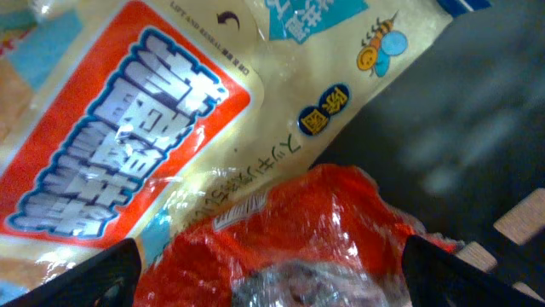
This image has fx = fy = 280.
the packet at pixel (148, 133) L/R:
Left.
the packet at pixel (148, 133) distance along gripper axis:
1.0 centimeters.
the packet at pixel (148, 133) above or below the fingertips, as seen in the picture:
Above.
